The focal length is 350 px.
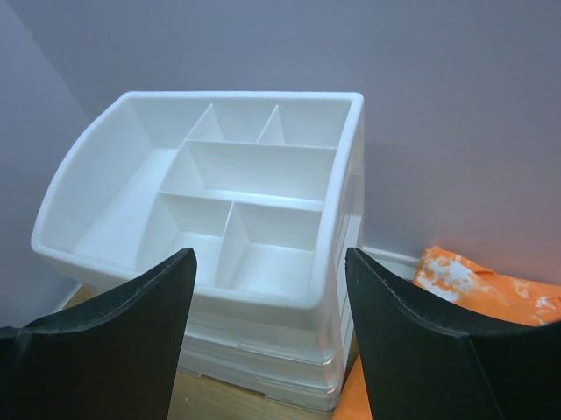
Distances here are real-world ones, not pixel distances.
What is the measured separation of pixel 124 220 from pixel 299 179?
0.159 m

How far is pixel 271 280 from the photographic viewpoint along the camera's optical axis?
0.239 metres

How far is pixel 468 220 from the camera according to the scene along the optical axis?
0.380m

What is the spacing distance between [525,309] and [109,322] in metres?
0.404

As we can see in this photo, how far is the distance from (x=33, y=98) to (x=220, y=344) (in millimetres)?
429

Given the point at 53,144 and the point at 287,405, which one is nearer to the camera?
the point at 287,405

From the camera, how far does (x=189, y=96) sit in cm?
30.9

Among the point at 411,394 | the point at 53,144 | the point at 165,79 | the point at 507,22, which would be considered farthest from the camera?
the point at 53,144

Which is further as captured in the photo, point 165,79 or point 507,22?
point 165,79

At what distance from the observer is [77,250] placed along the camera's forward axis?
28.6 centimetres

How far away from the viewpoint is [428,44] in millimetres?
269

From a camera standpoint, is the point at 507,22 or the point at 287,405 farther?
the point at 287,405

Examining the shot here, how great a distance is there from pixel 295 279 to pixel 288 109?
141mm

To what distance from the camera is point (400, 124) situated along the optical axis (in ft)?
1.084

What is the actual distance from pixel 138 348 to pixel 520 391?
8.4 cm

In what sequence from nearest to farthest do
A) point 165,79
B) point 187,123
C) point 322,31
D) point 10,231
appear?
point 322,31
point 187,123
point 165,79
point 10,231

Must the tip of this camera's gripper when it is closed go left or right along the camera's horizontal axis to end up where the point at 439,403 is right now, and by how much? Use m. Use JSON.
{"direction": "right", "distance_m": 0.035}

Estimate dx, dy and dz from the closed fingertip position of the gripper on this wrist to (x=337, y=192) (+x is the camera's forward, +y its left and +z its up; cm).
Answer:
(6.1, -3.9, 3.2)

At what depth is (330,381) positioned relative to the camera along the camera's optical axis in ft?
0.977

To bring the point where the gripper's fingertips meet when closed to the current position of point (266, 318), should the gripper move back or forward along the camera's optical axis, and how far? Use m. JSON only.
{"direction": "forward", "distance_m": 0.068}

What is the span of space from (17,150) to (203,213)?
36.8 cm

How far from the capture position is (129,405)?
85 mm

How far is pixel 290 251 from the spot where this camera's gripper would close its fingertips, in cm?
10.5

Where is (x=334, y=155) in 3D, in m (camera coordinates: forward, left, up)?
(0.243, -0.036, 0.040)

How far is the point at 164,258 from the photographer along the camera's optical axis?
264mm

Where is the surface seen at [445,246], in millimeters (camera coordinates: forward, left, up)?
(422, -201, -42)

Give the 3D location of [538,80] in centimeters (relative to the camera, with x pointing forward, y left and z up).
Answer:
(25.6, -19.3, 10.0)
